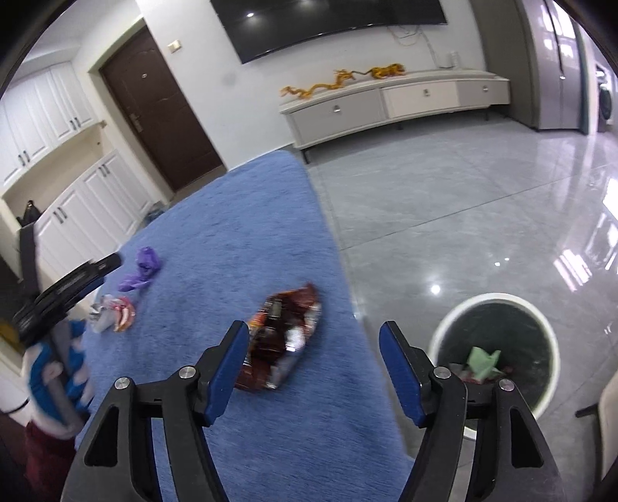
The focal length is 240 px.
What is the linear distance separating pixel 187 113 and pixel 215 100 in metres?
0.796

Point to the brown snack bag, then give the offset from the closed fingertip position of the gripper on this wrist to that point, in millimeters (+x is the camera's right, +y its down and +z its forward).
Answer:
[284, 340], offset (-22, 17, 30)

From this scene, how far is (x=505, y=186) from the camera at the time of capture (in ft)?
2.604

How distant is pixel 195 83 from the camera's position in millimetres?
1175

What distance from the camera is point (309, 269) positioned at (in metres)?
0.226

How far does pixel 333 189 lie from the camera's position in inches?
46.56

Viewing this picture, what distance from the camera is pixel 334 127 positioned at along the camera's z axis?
1.324 m

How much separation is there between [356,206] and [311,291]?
0.898 m

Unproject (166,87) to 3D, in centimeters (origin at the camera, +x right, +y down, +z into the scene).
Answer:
(-145.6, -173.1, 152.1)

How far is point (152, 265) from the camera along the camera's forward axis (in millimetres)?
326

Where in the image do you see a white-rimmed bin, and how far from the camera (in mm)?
[494,348], 370 mm

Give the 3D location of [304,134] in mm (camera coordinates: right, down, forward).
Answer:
(-61, -806, 1340)

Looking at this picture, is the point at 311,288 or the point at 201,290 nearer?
the point at 311,288

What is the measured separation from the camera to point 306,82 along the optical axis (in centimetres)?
128.7

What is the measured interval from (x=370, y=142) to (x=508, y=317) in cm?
143.0

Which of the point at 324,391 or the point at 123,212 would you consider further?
the point at 123,212

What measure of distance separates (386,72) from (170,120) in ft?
6.774

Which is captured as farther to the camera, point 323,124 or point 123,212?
point 123,212

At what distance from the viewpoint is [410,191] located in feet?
3.202
